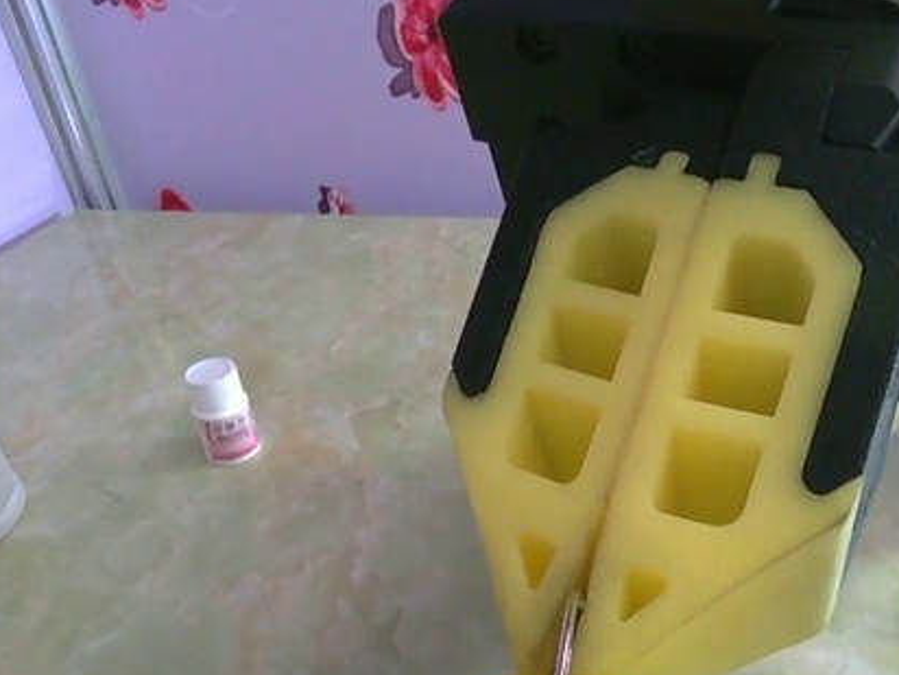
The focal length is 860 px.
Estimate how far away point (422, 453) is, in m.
0.447
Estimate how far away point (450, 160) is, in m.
0.740
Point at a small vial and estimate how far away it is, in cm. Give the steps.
Position in the image: (228, 433)
Edge pixels: (204, 362), (240, 463)
Apparent size = √((240 − 204)² + (463 − 362)²) = 107 px
Real size ≈ 5.6 cm
Distance from the camera = focal length × real size ÷ apparent size = 860 × 5.6 ÷ 107 = 45.0 cm
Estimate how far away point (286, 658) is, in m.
0.341
